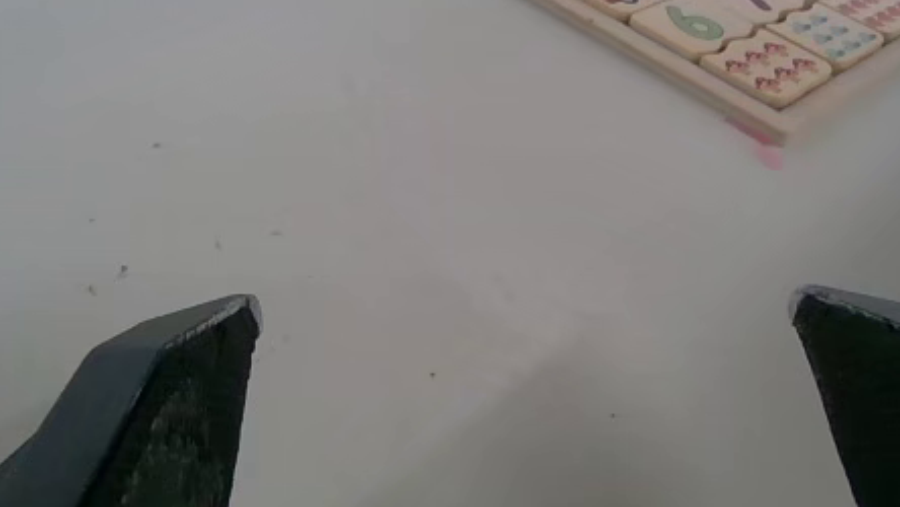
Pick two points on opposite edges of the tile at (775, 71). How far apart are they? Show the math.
Real size ≈ 2.8 cm
Endpoints: (725, 45), (810, 90)
Size in the image = √((810 − 725)² + (90 − 45)²) = 96 px
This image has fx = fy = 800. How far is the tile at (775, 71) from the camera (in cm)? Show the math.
Distance = focal length × real size ÷ size in the image = 800 × 2.8 ÷ 96 = 23.3 cm
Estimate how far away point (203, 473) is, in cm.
8.1
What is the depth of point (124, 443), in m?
0.063
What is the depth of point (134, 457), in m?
0.065
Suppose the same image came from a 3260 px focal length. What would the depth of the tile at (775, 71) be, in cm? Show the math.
Distance = focal length × real size ÷ size in the image = 3260 × 2.8 ÷ 96 = 95.1 cm
